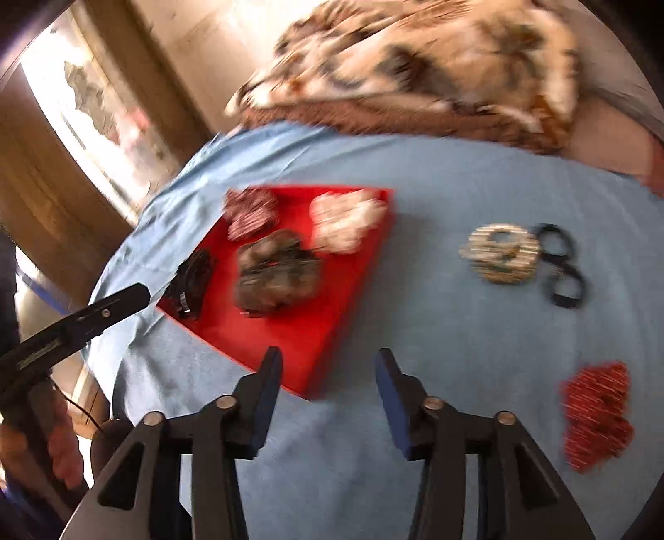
Q1. Which way does the red tray at column 299, row 336 have to go in the picture to reach the white scrunchie at column 346, row 222? Up or down?
A. down B. up
A1. B.

Q2. From what you can see on screen, is the red tray at column 299, row 336 up or down from the checked scrunchie at column 249, row 212?
A. up B. down
A2. B.

Q3. relative to the camera, is the grey-brown furry clip farther or closer than the checked scrunchie at column 249, row 212?
A. closer B. farther
A3. A.

Q4. Is the grey-brown furry clip less than 10 cm in width?
A. No B. Yes
A4. B.

Q5. If the grey-brown furry clip at column 278, row 276 had to go to where the red tray at column 299, row 336 is, what would the move be in the camera's left/right, up/down and forward/back directions?
A. right by 1.6 cm, then up by 5.6 cm, then forward by 1.9 cm B. right by 1.6 cm, then down by 5.6 cm, then forward by 1.9 cm
A5. B.

